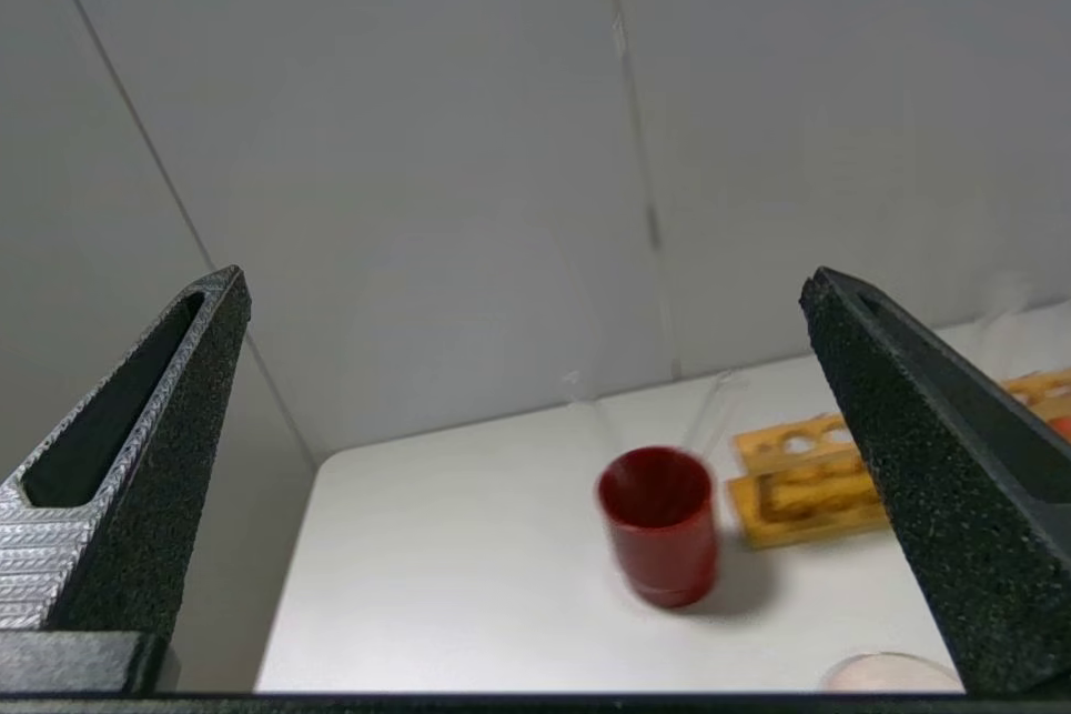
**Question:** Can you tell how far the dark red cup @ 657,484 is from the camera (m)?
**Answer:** 0.537 metres.

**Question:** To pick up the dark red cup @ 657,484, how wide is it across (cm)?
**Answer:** 7.3 centimetres.

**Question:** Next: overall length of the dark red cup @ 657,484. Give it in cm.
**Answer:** 11.1 centimetres.

